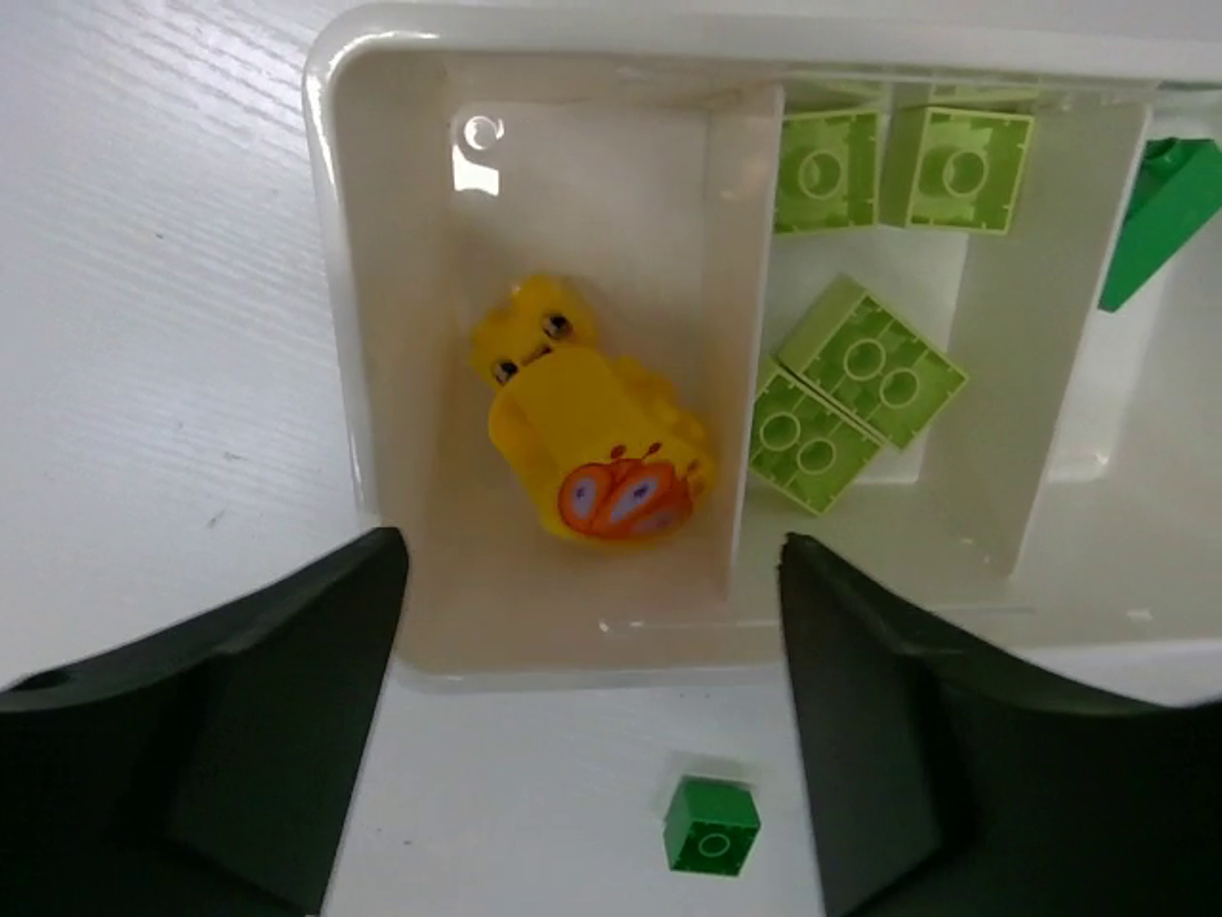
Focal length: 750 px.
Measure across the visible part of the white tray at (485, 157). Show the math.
True size ≈ 13.7 cm
Edge pixels: (763, 37), (763, 661)
Size in the image = 661 - 37 = 624 px
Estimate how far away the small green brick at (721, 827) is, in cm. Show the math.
True size ≈ 3.9 cm
Edge pixels: (665, 821), (756, 832)
Size in the image = √((756 - 665)² + (832 - 821)²) = 92 px
Distance = focal length · true size / size in the image = 750 · 3.9 / 92 = 31.8 cm
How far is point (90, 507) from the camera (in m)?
0.250
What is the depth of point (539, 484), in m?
0.191
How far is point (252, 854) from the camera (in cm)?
9.1
